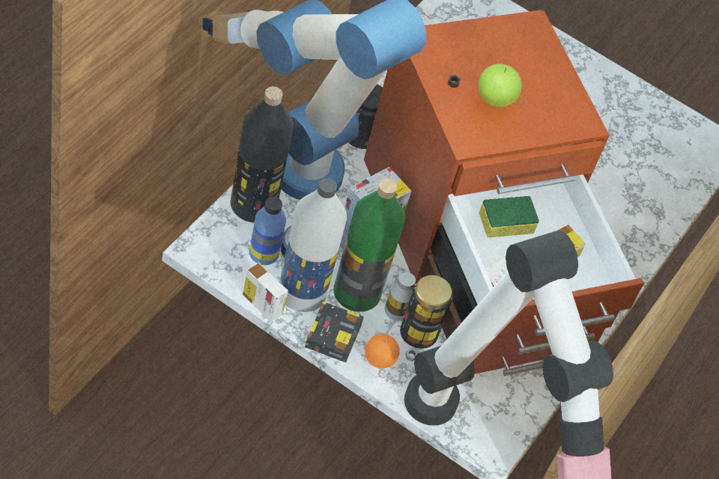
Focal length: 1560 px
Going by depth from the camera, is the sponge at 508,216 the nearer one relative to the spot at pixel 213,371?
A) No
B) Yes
B
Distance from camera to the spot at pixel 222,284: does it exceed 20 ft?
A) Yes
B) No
B
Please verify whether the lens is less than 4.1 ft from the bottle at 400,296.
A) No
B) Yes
A
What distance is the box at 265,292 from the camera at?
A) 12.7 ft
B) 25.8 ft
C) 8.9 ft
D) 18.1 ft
C
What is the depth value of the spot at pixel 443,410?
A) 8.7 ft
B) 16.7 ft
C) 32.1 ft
A
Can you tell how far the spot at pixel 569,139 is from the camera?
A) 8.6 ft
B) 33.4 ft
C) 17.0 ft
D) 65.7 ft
A
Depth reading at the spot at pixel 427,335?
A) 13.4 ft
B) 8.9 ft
B
